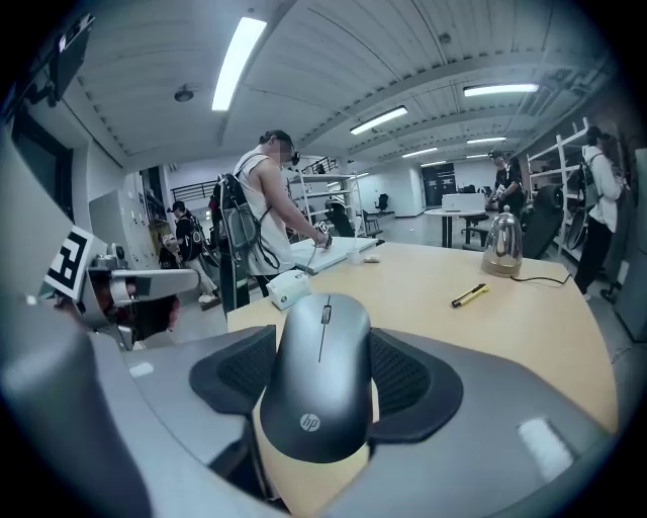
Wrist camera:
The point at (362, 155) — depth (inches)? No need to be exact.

170 inches.

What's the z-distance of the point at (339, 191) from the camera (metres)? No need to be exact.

3.73 metres.

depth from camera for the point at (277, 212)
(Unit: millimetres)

764 millimetres.

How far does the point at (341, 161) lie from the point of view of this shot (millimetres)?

4145 millimetres.

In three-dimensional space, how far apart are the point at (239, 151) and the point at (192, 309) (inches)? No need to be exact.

128 inches.

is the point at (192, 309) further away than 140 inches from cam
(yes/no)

No.

